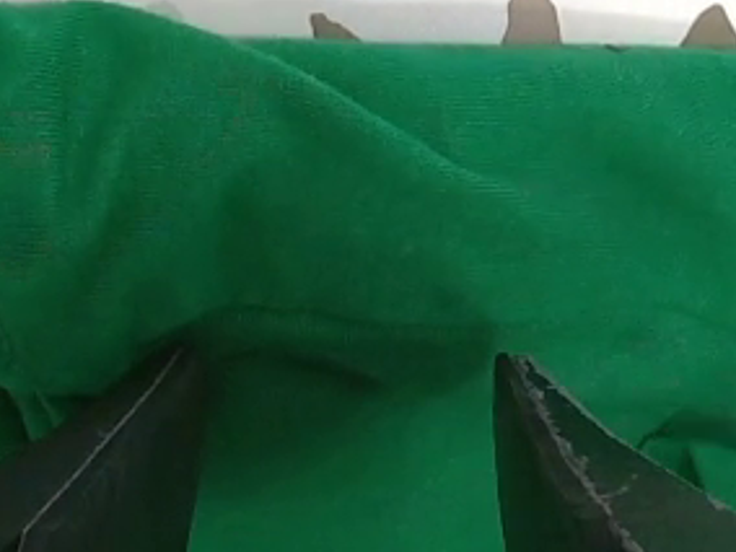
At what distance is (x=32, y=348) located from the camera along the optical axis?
0.426ft

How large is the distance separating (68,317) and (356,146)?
4.4 cm

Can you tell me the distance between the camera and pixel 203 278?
0.139 metres

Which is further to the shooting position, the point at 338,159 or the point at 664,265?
the point at 664,265

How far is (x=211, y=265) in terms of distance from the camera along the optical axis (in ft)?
0.453

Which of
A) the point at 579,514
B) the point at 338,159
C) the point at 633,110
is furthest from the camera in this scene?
the point at 633,110

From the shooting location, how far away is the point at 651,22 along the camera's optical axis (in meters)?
0.174

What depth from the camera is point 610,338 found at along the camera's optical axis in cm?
17.4

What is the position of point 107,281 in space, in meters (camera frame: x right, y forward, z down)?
(-0.033, 0.131, 0.001)

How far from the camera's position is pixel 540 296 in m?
0.163

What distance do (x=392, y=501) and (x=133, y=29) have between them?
88mm

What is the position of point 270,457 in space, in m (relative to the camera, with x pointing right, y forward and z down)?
(-0.015, 0.159, 0.028)

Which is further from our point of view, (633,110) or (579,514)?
(633,110)

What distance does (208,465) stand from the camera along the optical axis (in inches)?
6.12

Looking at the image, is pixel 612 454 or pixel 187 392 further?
pixel 187 392

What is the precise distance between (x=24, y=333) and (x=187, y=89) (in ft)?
0.120

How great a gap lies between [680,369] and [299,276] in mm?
80

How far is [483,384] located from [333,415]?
0.085ft

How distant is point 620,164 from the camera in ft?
0.529

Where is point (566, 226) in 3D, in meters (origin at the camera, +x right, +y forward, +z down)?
(0.032, 0.161, -0.008)

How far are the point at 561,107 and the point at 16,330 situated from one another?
0.084 meters

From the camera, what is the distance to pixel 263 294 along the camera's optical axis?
14.4 centimetres

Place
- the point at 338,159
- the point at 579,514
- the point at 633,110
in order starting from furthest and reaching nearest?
the point at 633,110 > the point at 338,159 > the point at 579,514
